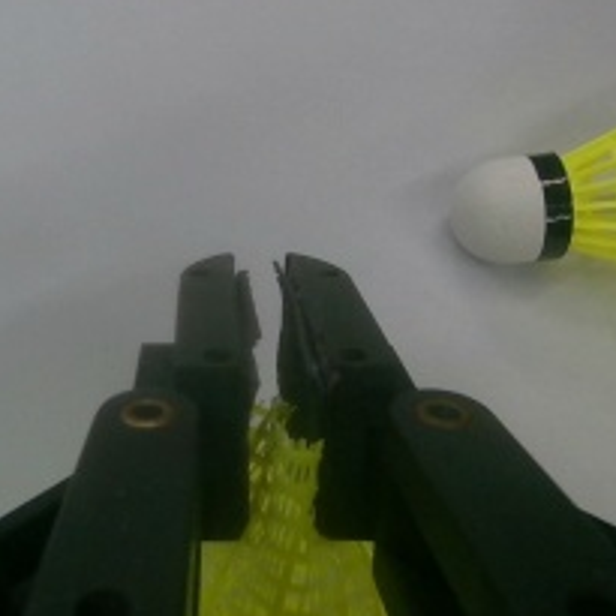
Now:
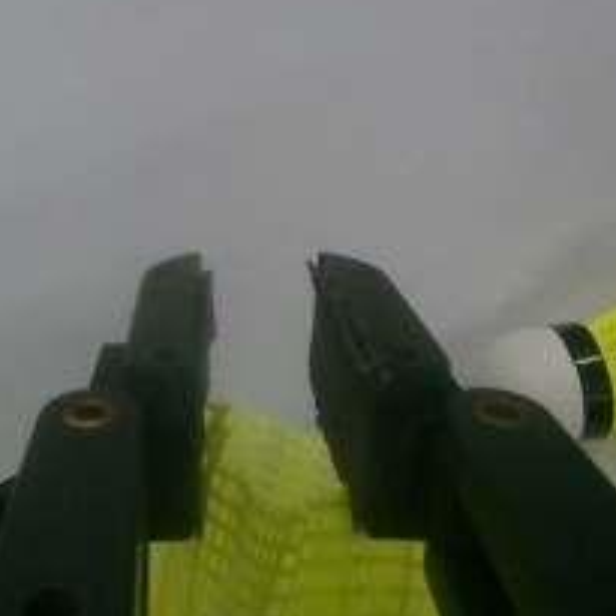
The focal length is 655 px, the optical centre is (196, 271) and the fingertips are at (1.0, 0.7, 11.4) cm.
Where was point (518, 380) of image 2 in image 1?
[484, 202]
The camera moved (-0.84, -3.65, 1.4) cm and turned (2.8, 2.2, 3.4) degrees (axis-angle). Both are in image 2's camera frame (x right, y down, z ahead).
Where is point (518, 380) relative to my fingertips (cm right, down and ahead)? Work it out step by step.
Match in image 1: (484, 202)
Lens distortion: small
Without the rotation = (484, 202) rotated by (-2.8, -2.2, -3.4) degrees = (450, 219)
Shift in y = 219 - 380 = -161 px
Pixels from centre = 219 - 271 = -52 px
Depth = (focal length * move down - pixels from centre * move ahead) / shift = (655 * (-3.65) - (-52) * 1.4) / (-161) = (-2390.75 - (-72.8)) / (-161) = -2317.95 / (-161) = 14.4 cm
Right of the camera = (x - centre x) * depth / focal length = (518 - 196) * 14.4 / 655 = 7.1 cm
Down from the camera = (y - centre y) * depth / focal length = (380 - 271) * 14.4 / 655 = 2.4 cm
Offset = (right, down, depth) - fingertips = (7.1, 2.4, 14.4) - (1.0, 0.7, 11.4) = (6.1, 1.7, 3.0) cm
Is that point where the fingertips would close? no
